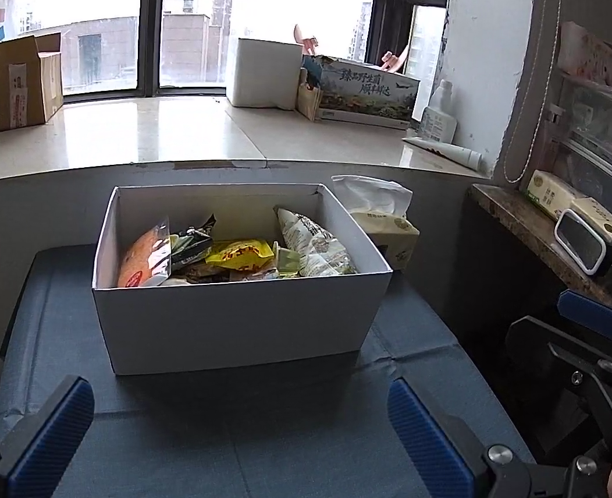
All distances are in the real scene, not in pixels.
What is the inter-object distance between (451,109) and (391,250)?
52.0cm

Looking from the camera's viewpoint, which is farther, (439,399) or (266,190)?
(266,190)

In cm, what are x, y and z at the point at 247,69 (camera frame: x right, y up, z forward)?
(-12.4, 43.5, 77.9)

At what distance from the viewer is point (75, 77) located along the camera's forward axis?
76.7 cm

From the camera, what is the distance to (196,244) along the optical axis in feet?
1.24

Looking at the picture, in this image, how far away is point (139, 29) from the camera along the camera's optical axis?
2.486 ft

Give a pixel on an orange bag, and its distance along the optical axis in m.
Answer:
(145,263), 0.330 m

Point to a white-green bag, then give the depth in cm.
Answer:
[311, 244], 44.9 cm

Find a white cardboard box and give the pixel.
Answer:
(238,323)

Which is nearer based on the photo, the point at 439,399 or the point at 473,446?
the point at 473,446

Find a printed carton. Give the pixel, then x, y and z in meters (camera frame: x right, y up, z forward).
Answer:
(366, 95), at (0.168, 0.392, 0.856)

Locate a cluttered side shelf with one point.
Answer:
[570, 226]

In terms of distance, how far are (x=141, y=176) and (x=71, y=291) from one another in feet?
0.63

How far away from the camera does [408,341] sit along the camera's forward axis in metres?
0.45

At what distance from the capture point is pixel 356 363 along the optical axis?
0.40 m

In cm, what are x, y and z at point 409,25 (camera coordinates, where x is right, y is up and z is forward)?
(36.5, 71.6, 96.0)

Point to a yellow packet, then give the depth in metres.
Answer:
(241, 253), 0.405 metres

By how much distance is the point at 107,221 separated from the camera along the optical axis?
348 mm

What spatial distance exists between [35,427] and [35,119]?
80.0 cm

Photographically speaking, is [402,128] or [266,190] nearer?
[266,190]

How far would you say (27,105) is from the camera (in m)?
0.55

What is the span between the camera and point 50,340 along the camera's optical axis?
323 millimetres

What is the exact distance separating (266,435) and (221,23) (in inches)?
40.06
